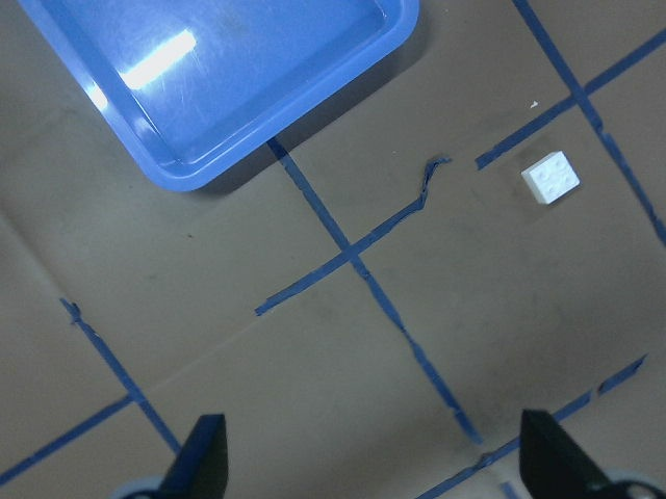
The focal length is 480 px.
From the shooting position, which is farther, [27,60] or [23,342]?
[23,342]

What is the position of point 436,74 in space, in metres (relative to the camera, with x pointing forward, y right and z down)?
(0.412, 0.083, -0.147)

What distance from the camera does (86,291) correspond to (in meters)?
0.434

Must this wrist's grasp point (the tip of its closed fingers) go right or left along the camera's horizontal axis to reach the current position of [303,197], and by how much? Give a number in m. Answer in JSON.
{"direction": "left", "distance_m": 0.043}

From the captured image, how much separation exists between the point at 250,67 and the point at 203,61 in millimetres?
40

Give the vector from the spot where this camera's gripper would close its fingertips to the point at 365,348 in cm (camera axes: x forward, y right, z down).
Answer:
(28.1, 1.3, 3.4)

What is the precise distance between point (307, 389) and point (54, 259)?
0.257 metres

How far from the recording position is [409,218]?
1.399 ft

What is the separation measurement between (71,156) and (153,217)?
0.290 feet

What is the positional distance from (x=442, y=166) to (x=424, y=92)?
6.6cm

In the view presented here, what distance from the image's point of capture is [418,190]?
42.4 centimetres

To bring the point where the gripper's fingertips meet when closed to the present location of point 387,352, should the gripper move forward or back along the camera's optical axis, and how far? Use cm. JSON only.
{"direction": "forward", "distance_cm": 28.1}

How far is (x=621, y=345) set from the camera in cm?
44.0

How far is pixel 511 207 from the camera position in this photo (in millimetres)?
426

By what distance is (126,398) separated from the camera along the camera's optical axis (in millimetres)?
445

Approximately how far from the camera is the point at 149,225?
427 mm

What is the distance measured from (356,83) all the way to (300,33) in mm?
63

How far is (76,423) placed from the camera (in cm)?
44.8

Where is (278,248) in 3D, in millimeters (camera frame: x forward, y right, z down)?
(430, -54, 3)

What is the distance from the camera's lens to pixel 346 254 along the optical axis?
0.430 metres

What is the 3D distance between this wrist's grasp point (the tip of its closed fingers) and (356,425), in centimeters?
30.9

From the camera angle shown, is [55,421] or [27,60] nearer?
[27,60]

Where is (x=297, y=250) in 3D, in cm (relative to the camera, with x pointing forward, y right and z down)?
(43.0, -3.8, 0.3)

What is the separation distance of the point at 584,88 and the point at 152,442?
503 mm
